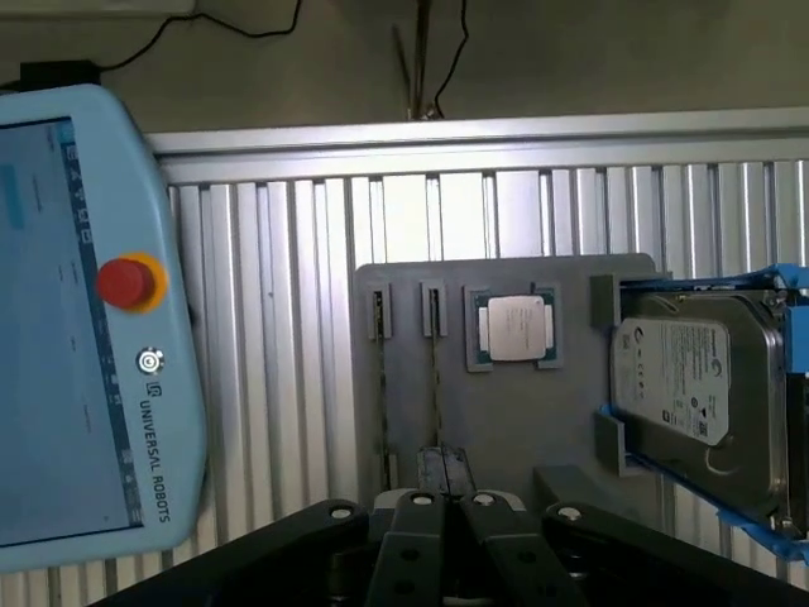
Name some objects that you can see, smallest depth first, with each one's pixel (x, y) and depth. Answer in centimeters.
hard disk drive: [704, 393], 23.8 cm
blue tablet controller: [103, 417], 31.4 cm

